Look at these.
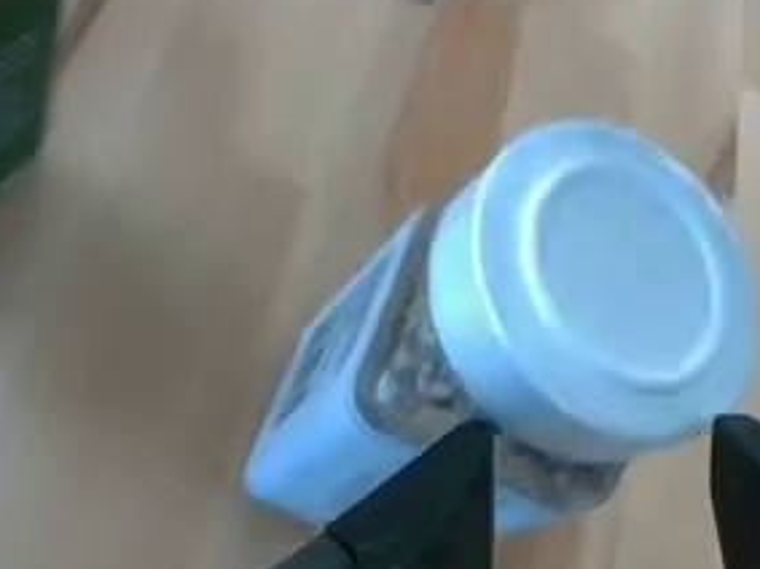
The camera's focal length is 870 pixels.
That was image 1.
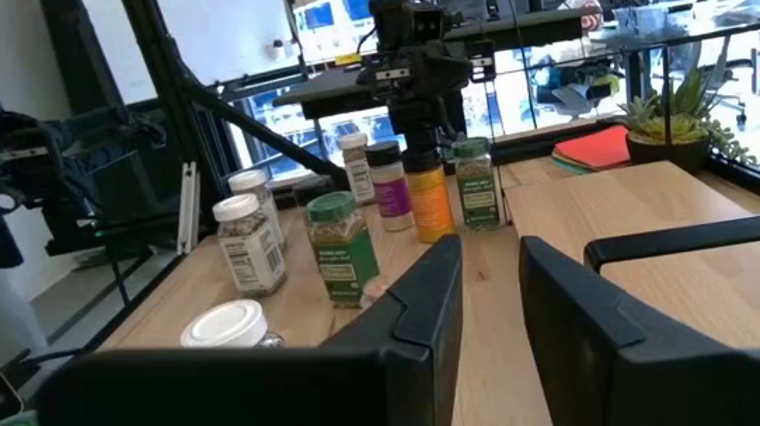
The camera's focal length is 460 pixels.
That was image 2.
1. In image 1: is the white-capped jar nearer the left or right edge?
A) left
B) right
B) right
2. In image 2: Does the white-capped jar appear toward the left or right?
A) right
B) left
B) left
